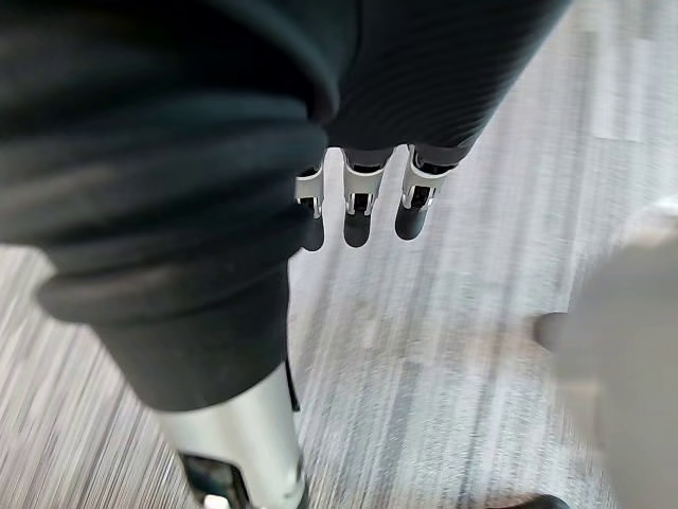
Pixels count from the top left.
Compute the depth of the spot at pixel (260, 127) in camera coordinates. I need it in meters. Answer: 0.050 m
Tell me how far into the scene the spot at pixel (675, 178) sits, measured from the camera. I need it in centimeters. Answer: 48.6 cm
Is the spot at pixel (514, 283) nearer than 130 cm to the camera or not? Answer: yes
